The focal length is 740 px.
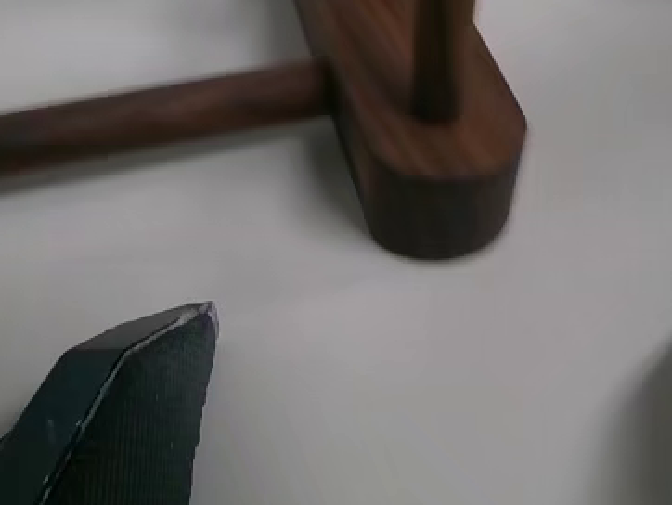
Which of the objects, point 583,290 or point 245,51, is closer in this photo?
point 583,290

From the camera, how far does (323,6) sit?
0.121m

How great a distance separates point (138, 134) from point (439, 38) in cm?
5.2

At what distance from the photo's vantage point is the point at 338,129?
12.5cm

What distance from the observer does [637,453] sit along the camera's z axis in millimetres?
94

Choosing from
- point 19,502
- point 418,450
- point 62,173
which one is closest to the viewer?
point 19,502

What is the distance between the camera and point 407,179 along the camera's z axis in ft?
0.322

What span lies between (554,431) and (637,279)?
0.099ft

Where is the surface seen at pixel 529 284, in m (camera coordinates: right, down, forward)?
(0.030, 0.005, 0.111)

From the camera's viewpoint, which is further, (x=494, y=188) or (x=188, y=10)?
(x=188, y=10)

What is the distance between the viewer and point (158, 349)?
0.083 meters

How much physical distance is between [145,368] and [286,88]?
0.192 ft

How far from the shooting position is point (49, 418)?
6.8 cm

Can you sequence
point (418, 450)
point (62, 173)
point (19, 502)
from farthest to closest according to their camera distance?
1. point (62, 173)
2. point (418, 450)
3. point (19, 502)

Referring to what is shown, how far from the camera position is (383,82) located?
108 mm

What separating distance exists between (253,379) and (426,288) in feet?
0.095

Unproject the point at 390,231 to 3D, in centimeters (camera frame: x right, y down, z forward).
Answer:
(0.8, -0.3, 10.8)

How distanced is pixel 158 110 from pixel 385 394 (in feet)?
0.186

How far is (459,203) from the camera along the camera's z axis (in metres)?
0.100

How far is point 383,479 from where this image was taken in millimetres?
94

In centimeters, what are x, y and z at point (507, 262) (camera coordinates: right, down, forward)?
(2.7, 0.2, 11.3)

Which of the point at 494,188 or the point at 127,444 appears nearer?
the point at 127,444

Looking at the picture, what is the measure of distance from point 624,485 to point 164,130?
86mm
